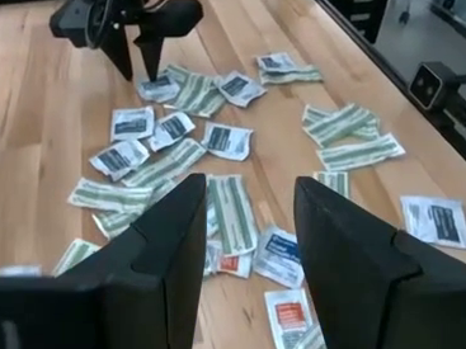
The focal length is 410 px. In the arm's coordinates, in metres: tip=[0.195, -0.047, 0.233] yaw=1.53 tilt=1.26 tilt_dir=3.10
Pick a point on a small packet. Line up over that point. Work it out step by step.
Small packet: at (226, 140)
Spot straight below the gripper: below the image
Gap right in the image ~ -0.007 m
Gap up in the image ~ 0.282 m
Image right, in the arm's axes = (cos(yaw), sin(yaw)) = (cos(1.53), sin(1.53)) = (0.041, 0.999)
Image up, in the arm's axes = (-sin(yaw), cos(yaw)) = (-0.999, 0.041)
Move = gap right * image right + gap up * image up = -0.007 * (0.041, 0.999) + 0.282 * (-0.999, 0.041) = (-0.282, 0.005) m
New position = tip + move = (0.195, -0.047) + (-0.282, 0.005) = (-0.087, -0.042) m
Length of the move = sqrt((-0.282)**2 + 0.005**2) = 0.282 m
Lined up already (within 0.02 m)? 0.282 >= 0.02, so no
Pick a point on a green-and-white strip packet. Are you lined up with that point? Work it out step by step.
Green-and-white strip packet: at (342, 158)
Spot straight below the gripper: below the image
Gap right in the image ~ 0.118 m
Gap up in the image ~ 0.257 m
Image right, in the arm's axes = (cos(yaw), sin(yaw)) = (cos(1.53), sin(1.53)) = (0.041, 0.999)
Image up, in the arm's axes = (-sin(yaw), cos(yaw)) = (-0.999, 0.041)
Move = gap right * image right + gap up * image up = 0.118 * (0.041, 0.999) + 0.257 * (-0.999, 0.041) = (-0.252, 0.128) m
New position = tip + move = (0.195, -0.047) + (-0.252, 0.128) = (-0.057, 0.081) m
Length of the move = sqrt((-0.252)**2 + 0.128**2) = 0.283 m
Lined up (within 0.02 m)? 0.283 >= 0.02, so no
